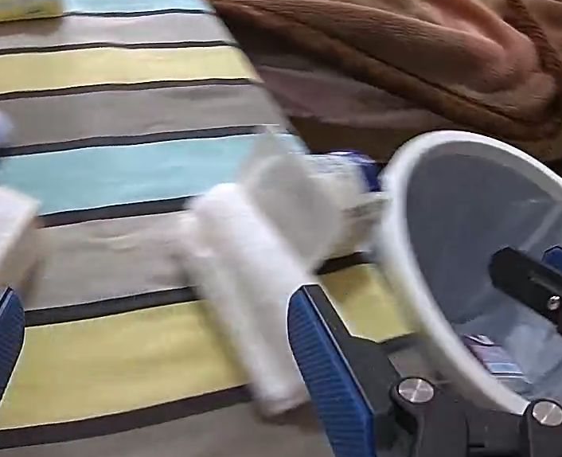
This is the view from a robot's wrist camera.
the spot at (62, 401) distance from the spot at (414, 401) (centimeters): 14.1
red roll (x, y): not visible
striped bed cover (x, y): (118, 52)
